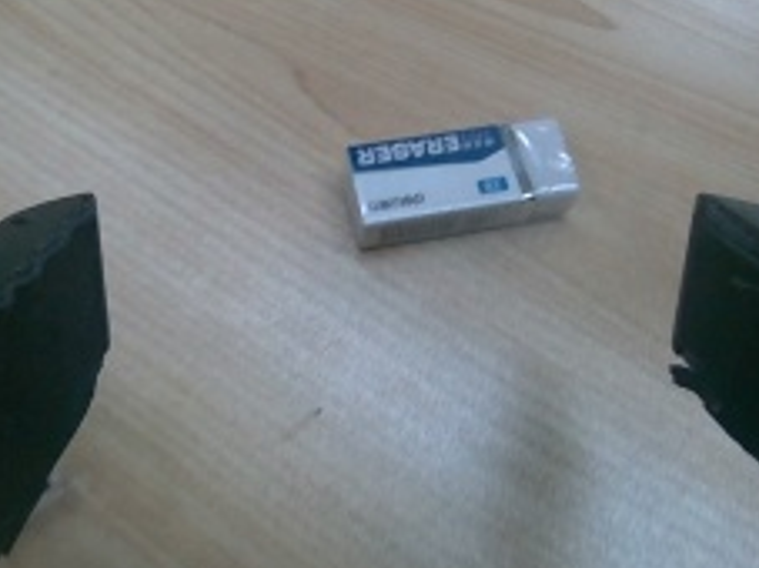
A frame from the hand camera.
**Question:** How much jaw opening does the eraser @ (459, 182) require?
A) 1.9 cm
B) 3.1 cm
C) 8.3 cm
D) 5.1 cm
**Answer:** A

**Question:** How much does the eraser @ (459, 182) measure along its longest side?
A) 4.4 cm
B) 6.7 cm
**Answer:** A

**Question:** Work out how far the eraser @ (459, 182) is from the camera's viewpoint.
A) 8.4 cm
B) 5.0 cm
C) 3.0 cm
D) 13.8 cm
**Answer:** D

